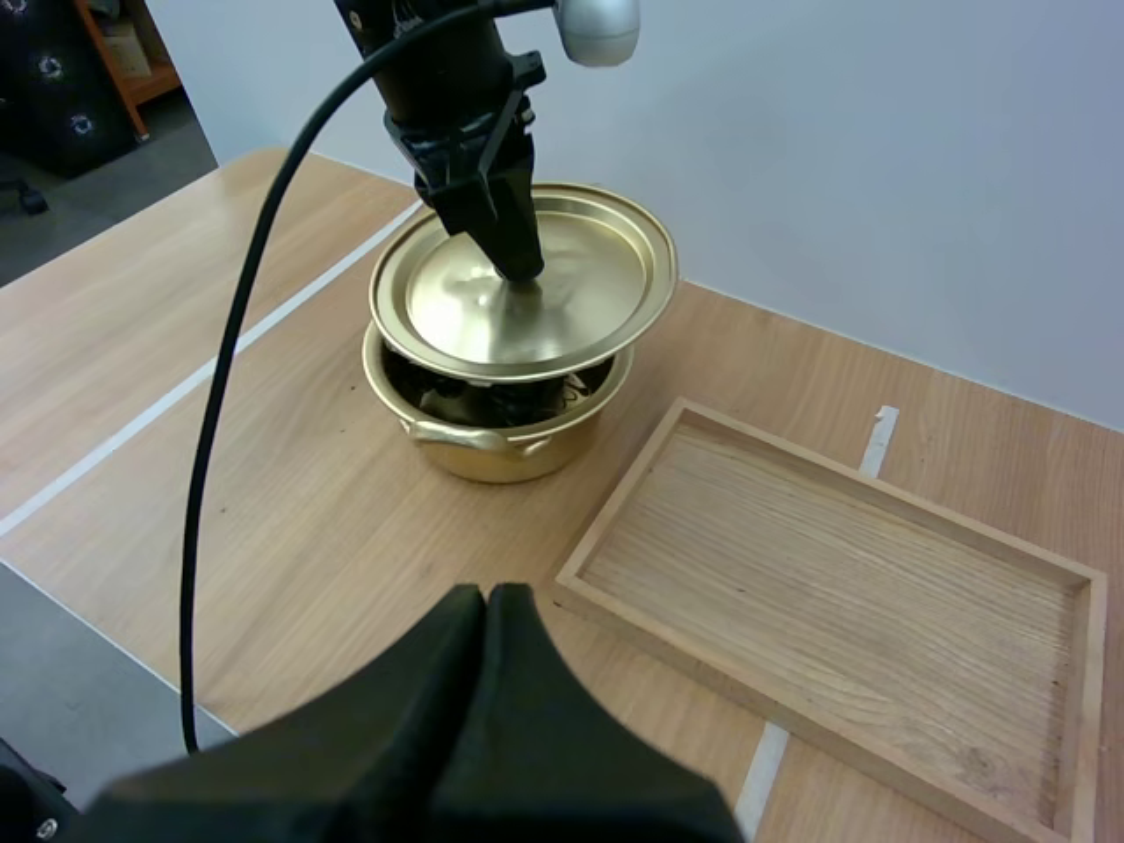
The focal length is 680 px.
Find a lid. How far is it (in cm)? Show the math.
Location: (446, 311)
Opposite edges: (377, 324), (673, 247)
Apparent size = √((673 - 377)² + (324 - 247)²) = 306 px
Real size ≈ 17.0 cm
Distance = focal length · real size / apparent size = 680 · 17.0 / 306 = 37.8 cm
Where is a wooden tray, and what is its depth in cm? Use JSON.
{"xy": [907, 636], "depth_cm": 36.2}
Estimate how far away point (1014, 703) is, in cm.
34.0
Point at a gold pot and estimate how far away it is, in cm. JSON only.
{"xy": [497, 455], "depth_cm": 38.5}
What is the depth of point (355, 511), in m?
0.419
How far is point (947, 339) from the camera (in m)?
0.490
